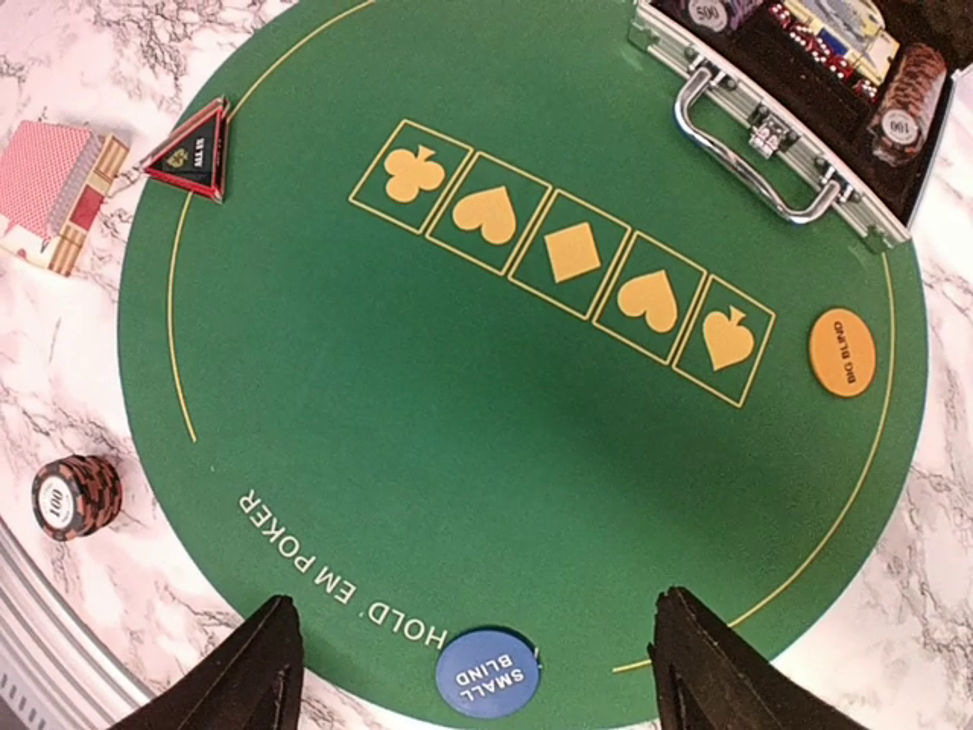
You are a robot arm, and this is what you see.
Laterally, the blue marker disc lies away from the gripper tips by 0.6 centimetres right.
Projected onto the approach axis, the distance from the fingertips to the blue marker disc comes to 7.1 centimetres.
